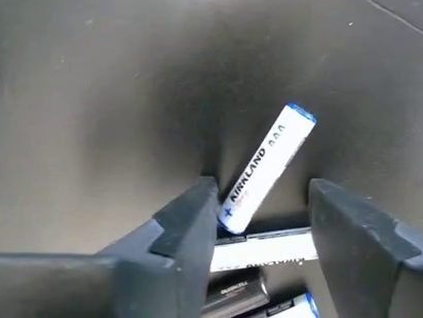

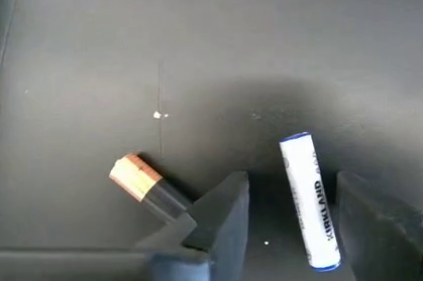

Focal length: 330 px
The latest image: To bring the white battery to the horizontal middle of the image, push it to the left.
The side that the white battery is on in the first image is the right.
